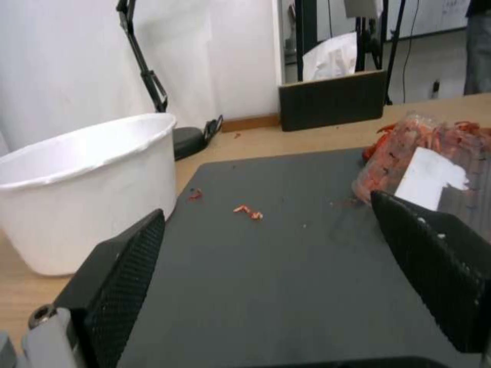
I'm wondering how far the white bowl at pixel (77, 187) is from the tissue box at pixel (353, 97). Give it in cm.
about 52.4 centimetres

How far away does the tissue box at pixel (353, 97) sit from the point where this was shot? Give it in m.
about 0.544 metres

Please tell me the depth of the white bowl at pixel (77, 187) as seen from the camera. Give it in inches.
about 9.1 inches

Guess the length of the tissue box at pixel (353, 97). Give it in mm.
about 228 millimetres

